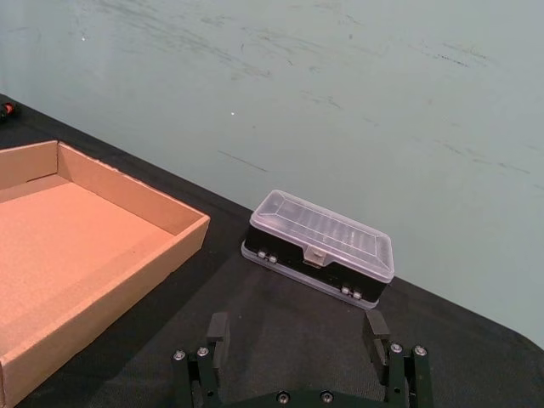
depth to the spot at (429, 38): 53 cm.
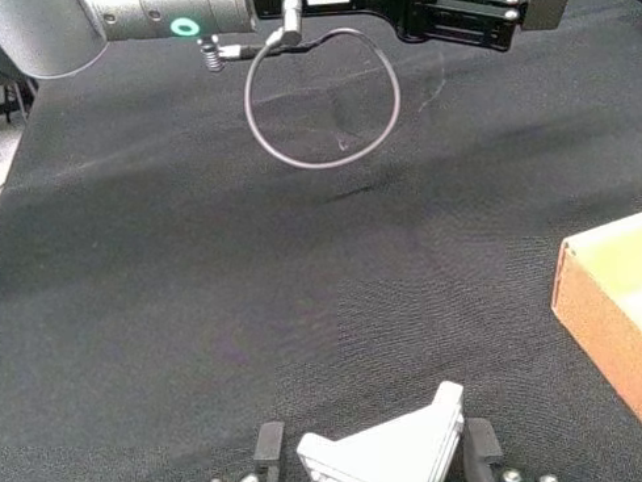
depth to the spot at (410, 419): 15 cm.
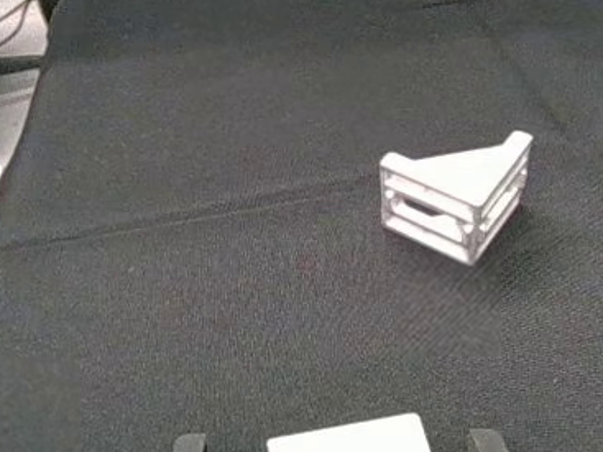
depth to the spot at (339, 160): 28 cm.
